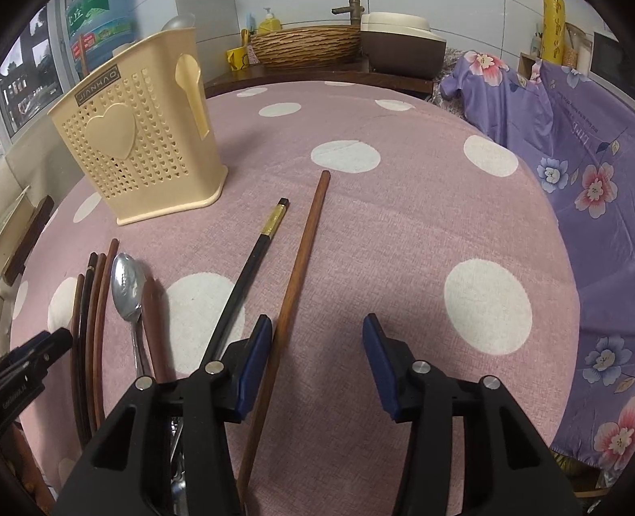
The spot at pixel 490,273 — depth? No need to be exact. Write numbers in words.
Fourteen centimetres.
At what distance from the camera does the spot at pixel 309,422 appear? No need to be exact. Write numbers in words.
Ten centimetres.
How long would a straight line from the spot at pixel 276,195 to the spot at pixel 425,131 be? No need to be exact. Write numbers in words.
Twenty-one centimetres.
